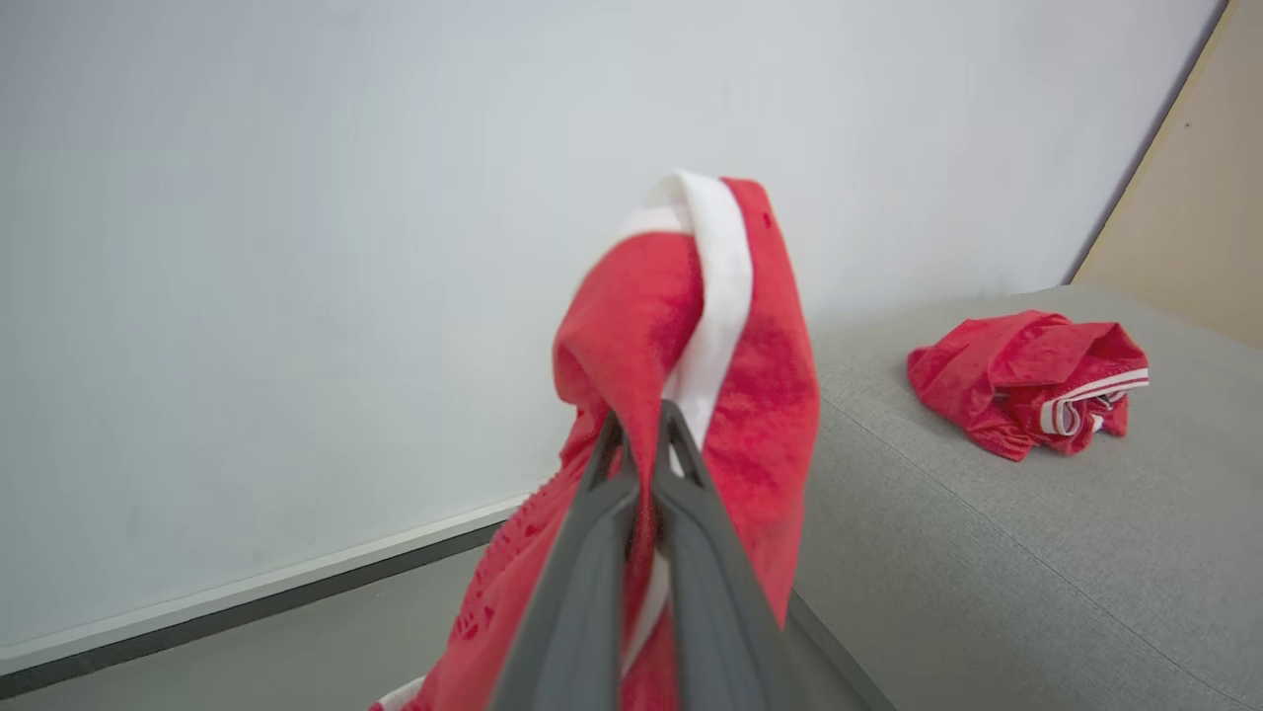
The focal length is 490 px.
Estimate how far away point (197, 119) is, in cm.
31.0
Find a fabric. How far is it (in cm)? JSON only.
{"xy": [1041, 586], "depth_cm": 36.0}
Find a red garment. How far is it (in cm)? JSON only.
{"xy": [1028, 376], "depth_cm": 41.7}
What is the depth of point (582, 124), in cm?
44.9
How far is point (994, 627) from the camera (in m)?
0.376
